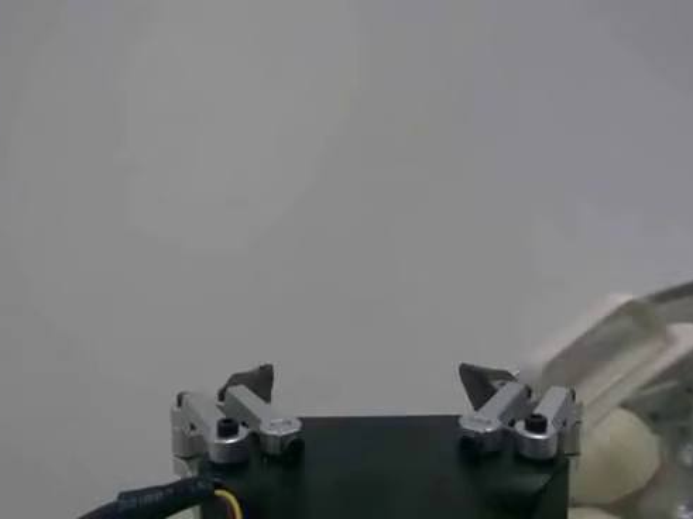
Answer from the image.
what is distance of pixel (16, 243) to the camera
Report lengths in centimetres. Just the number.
56.5

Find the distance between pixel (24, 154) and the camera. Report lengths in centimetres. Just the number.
56.8

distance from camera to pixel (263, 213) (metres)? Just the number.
0.582

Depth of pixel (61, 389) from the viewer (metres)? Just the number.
0.562

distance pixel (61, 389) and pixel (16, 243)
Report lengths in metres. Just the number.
0.189

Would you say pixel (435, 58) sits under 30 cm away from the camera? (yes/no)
No.

